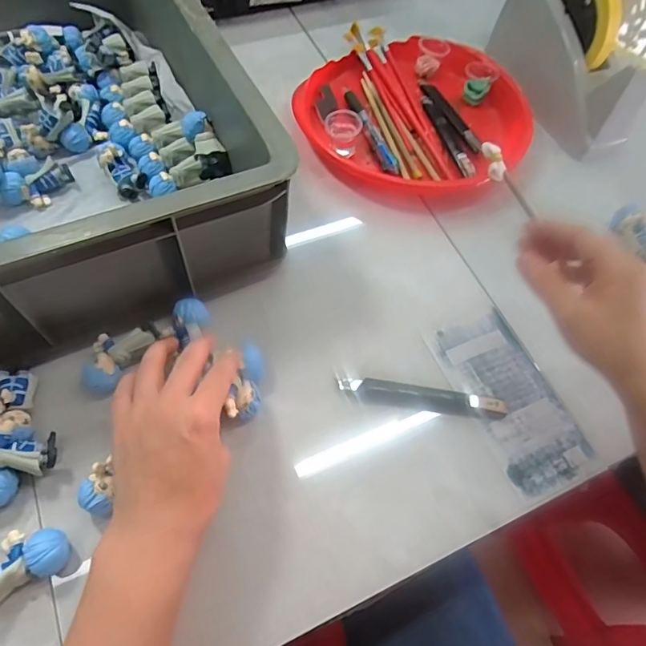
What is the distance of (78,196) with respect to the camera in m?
0.46

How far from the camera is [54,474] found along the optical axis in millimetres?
343

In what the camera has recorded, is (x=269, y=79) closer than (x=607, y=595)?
Yes

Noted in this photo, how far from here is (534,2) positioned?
1.852 ft

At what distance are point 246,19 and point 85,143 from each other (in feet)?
1.01

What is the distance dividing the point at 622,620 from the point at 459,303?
0.75 metres

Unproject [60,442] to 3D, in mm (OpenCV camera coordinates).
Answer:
(-193, 88, 354)

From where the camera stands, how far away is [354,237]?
1.517ft

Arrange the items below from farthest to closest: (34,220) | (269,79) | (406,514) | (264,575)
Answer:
(269,79) > (34,220) > (406,514) > (264,575)

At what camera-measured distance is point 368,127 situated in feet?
1.72

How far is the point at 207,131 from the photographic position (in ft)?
1.48

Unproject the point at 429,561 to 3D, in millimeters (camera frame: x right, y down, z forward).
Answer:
(74, 166, 335)

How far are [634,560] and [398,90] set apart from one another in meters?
0.78

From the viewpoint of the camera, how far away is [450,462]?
37.2 centimetres

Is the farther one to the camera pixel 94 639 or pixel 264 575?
pixel 264 575

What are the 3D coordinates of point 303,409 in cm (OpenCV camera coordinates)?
(-1.5, 6.8, 37.7)

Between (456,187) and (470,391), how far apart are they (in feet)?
0.71

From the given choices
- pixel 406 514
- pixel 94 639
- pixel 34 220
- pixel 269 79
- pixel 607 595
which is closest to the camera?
pixel 94 639

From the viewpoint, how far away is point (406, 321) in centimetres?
43.0

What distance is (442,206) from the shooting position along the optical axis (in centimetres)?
49.3

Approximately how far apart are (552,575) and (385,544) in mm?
783

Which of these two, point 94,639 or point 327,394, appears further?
point 327,394

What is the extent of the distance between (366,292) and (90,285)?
230 mm
